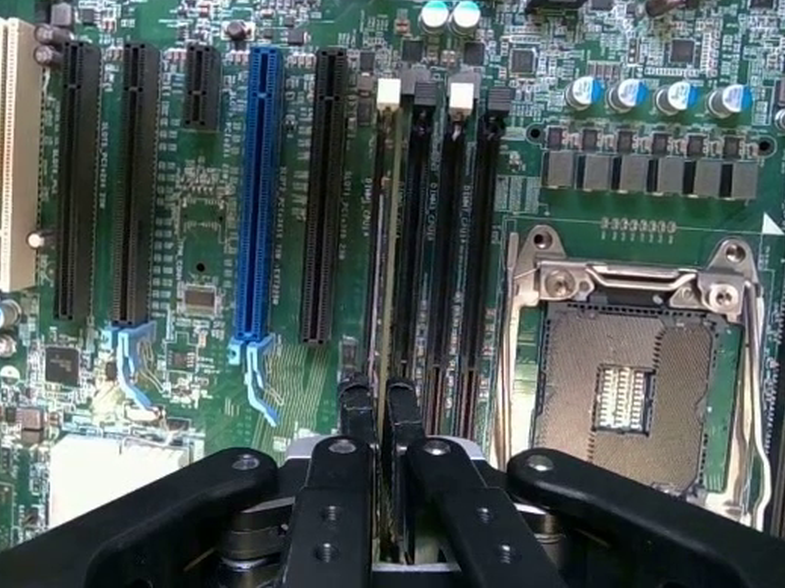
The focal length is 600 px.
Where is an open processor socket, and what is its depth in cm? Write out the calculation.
Pixel: (623, 378)
Endpoints: (498, 367), (759, 383)
Apparent size = sqrt((759 - 498)^2 + (383 - 367)^2) = 261 px
Physical size: about 7.6 cm
Depth = focal length * physical size / apparent size = 600 * 7.6 / 261 = 17.5 cm
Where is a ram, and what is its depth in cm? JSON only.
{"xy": [394, 241], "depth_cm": 18.4}
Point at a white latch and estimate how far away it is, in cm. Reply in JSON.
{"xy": [387, 92], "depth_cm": 16.8}
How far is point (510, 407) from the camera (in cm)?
18.3
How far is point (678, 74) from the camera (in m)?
0.18
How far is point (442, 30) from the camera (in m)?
0.18
